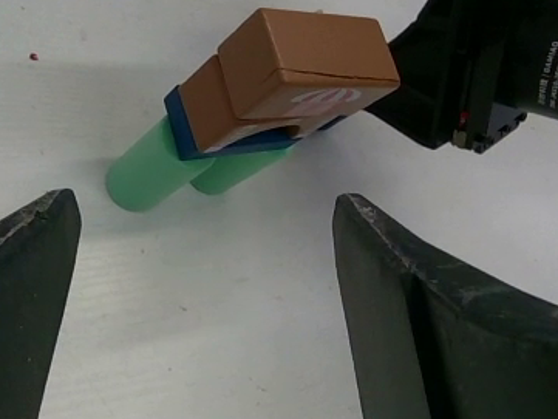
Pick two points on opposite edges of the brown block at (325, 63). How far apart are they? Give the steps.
Actual size ≈ 6.6 cm
Endpoints: (221, 63), (393, 63)
Apparent size = 393 − 221 = 172 px
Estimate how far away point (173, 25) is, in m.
0.364
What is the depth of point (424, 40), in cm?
29.5
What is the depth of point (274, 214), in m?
0.349
